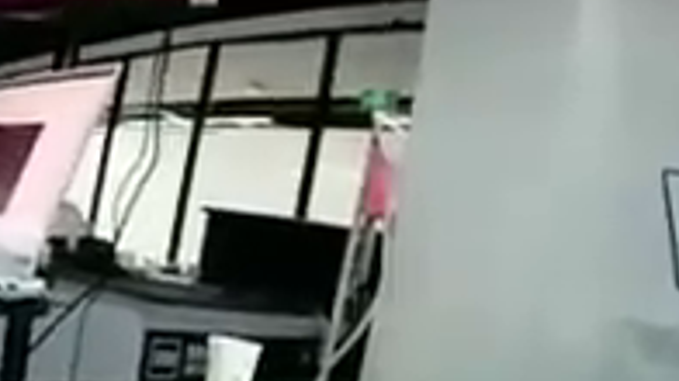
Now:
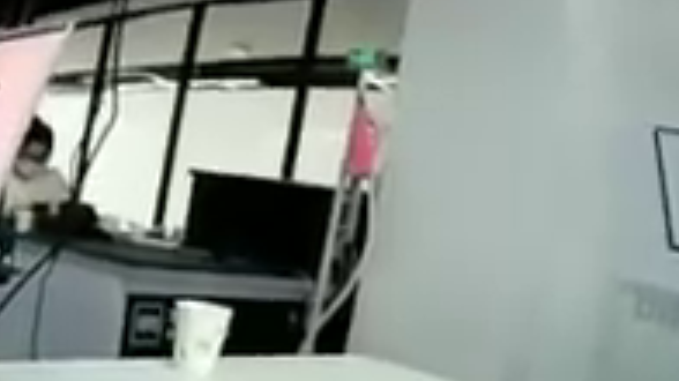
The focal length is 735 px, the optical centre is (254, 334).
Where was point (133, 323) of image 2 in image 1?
[150, 358]
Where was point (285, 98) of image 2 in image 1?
[299, 138]
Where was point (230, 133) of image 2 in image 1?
[244, 171]
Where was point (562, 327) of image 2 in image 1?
[571, 366]
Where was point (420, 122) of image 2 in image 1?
[432, 163]
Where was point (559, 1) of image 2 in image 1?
[570, 44]
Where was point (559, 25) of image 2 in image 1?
[570, 68]
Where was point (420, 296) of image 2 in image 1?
[433, 334]
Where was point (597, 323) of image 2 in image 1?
[605, 362]
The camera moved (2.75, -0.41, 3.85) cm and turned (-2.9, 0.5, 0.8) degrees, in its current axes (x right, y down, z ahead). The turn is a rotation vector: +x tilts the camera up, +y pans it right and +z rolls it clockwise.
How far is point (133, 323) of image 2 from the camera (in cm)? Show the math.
In image 1: (150, 358)
Lens distortion: small
Without the rotation = (150, 358) rotated by (2.9, -0.5, -0.8) degrees = (144, 322)
Shift in x = 144 - 133 = 11 px
Pixels from centre = 144 - 254 = -110 px
Depth = (focal length * move right - pixels from centre * move ahead) / shift = (735 * 2.75 - (-110) * 3.85) / 11 = (2021.25 - (-423.5)) / 11 = 2444.75 / 11 = 222.2 cm
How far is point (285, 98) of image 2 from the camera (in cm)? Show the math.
In image 1: (299, 138)
Lens distortion: too large to triangulate
Depth ~ 381.0 cm
